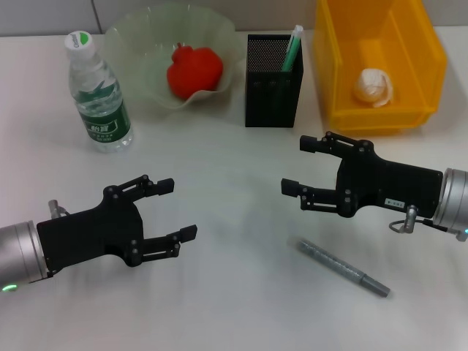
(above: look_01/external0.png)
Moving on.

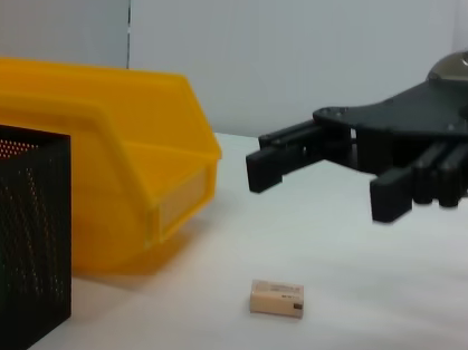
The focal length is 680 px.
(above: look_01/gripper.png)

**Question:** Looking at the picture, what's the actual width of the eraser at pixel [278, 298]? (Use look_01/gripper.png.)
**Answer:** Around 0.020 m

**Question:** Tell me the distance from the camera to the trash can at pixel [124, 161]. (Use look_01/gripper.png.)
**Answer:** Around 0.422 m

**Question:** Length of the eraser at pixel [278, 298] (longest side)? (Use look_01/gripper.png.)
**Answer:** Around 0.032 m

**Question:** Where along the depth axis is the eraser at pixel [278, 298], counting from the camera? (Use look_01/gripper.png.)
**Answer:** Around 0.409 m

